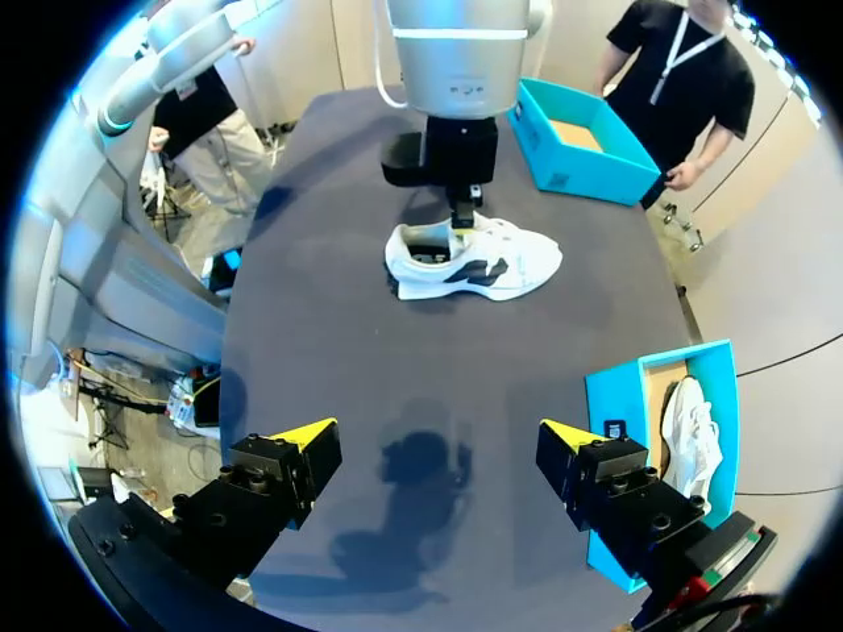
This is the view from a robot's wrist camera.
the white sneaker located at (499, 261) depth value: 393 millimetres
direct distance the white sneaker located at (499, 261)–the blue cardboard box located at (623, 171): 408 millimetres
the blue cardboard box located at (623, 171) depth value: 448 millimetres
